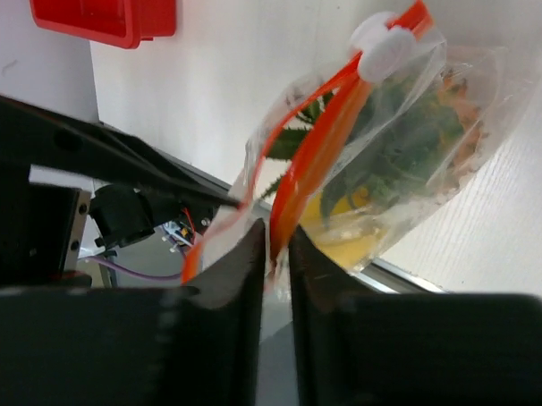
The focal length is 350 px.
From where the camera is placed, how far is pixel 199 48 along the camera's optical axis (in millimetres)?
461

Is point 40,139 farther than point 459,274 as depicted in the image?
No

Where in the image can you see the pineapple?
(398, 154)

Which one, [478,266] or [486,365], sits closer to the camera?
[486,365]

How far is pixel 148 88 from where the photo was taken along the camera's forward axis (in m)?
0.56

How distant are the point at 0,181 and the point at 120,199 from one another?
371 millimetres

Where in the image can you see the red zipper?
(317, 154)

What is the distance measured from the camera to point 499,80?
0.844ft

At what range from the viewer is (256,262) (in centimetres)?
11.6

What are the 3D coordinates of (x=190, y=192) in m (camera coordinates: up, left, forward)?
(0.005, 0.039, 0.169)

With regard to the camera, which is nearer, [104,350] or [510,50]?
[104,350]

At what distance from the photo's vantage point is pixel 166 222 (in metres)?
0.57

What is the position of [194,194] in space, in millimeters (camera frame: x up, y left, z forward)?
(4, 37, 170)

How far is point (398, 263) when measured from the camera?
0.36m

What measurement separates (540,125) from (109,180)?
29.0 centimetres

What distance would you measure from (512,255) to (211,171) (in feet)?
1.25

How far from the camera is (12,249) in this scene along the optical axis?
16.7 centimetres

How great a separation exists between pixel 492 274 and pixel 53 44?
2.573ft

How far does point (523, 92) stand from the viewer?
25.2 centimetres
